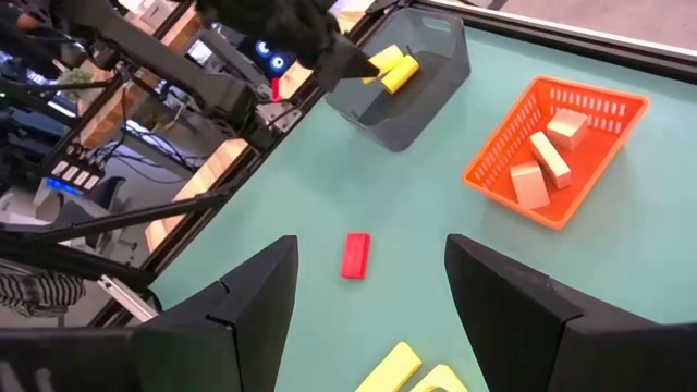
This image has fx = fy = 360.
Seen from the camera, which direction should I sweep my arm to get from the red bar block at 354,266 over to the pale pinkish-tan block at 526,173: right or left?
right

If you scatter-plot the objects' pixel coordinates on matplotlib's default y-up axes without inverting them, which of the pale pinkish-tan block at 526,173 or the red bar block at 354,266 is plotted lower?
the pale pinkish-tan block

Is the red bar block at 354,266's center x pixel coordinate greater than the pale pinkish-tan block at 526,173's?
no

